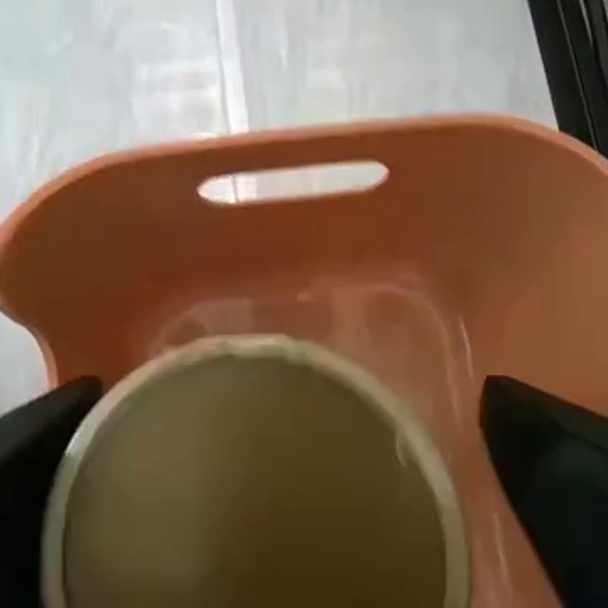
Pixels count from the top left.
### What's the lateral misalignment of the tan-lidded jar at [252, 475] relative to the jaws?
left by 0.9 cm

### What's the lateral misalignment of the orange tray at [514, 220] relative to the jaws?
right by 5.9 cm

### you need to point at the orange tray at [514, 220] - up or down in your camera picture?
up

### Tell me the distance from the camera to the orange tray at [514, 220].
14.1 cm

